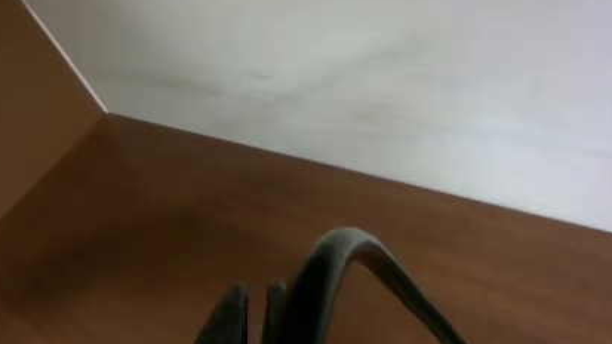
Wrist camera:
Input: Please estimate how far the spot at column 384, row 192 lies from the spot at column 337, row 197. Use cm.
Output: 6.9 cm
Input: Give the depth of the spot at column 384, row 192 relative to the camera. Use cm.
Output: 71.0 cm
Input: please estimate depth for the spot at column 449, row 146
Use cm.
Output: 60.7 cm
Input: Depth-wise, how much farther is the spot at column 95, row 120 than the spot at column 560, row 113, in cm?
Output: 54.3 cm
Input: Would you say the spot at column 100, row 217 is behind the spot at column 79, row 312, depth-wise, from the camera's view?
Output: Yes
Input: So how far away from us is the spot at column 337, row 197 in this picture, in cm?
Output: 72.4 cm
